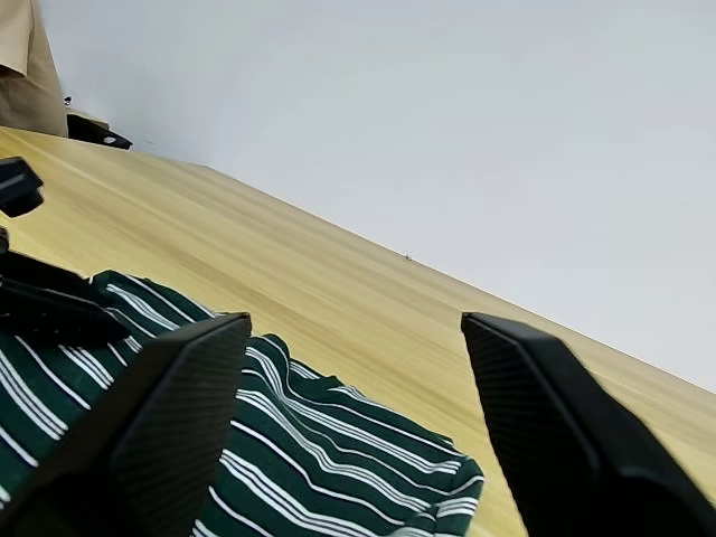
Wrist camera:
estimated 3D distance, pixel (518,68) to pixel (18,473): 79 cm
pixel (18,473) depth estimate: 15 cm
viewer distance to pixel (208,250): 45 cm
